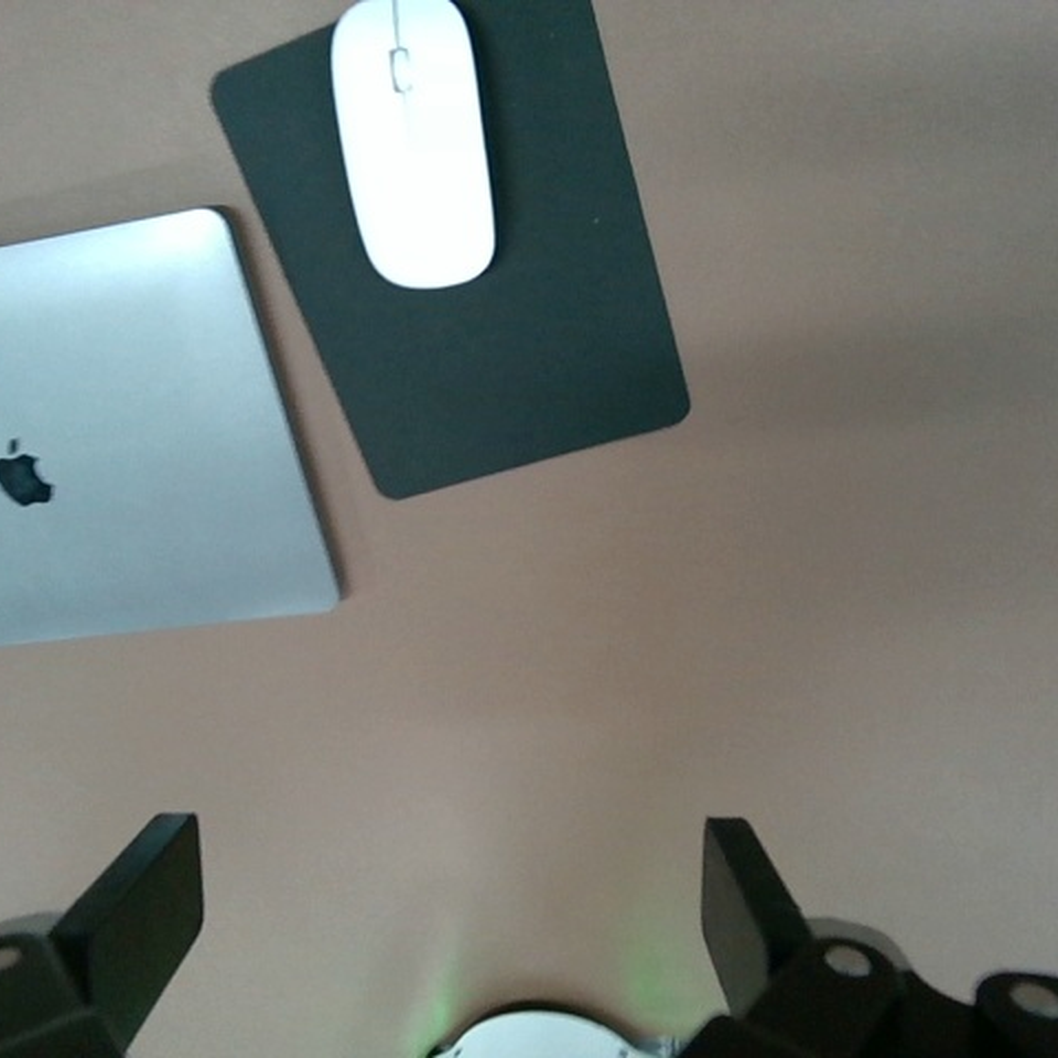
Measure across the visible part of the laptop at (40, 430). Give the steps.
Actual span ≈ 21.5 cm
Opposite edges: (5, 248), (80, 636)
Span in the image = √((80 − 5)² + (636 − 248)²) = 395 px
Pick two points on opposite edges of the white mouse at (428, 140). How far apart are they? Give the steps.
Actual span ≈ 5.8 cm
Opposite edges: (341, 152), (481, 133)
Span in the image = √((481 − 341)² + (152 − 133)²) = 141 px
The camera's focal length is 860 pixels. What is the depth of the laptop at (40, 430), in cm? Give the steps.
Depth = focal length × actual span ÷ span in the image = 860 × 21.5 ÷ 395 = 46.8 cm
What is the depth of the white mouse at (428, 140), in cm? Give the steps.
Depth = focal length × actual span ÷ span in the image = 860 × 5.8 ÷ 141 = 35.4 cm
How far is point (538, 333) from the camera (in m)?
0.400
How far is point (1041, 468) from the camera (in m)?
0.410
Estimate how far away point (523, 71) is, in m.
0.351
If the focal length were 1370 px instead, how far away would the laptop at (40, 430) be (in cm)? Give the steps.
Depth = focal length × actual span ÷ span in the image = 1370 × 21.5 ÷ 395 = 74.6 cm
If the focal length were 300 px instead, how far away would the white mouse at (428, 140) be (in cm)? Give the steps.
Depth = focal length × actual span ÷ span in the image = 300 × 5.8 ÷ 141 = 12.3 cm
